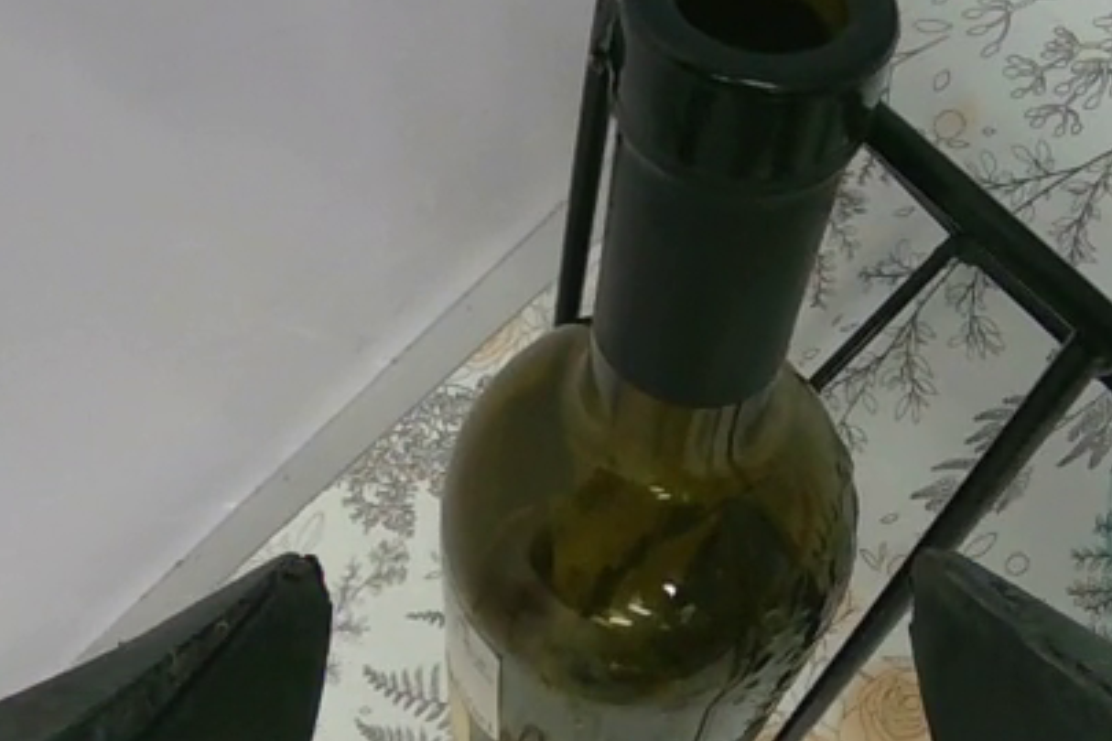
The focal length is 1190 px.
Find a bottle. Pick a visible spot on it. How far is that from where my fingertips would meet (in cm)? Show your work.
Where the fingertips would meet: at (617, 582), depth: about 14.9 cm
Bottle: at (649, 484), depth: about 18.4 cm
Ahead = object depth - fingertip depth = 18.4 - 14.9 = 3.5 cm
Right of the fingertips: about 0.5 cm
Down from the fingertips: about -1.1 cm
Total distance = sqrt(ahead^2 + right^2 + down^2) = sqrt(3.5^2 + 0.5^2 + (-1.1)^2) = 3.7 cm
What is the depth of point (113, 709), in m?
0.094
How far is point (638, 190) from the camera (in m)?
0.143
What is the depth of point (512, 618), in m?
0.203
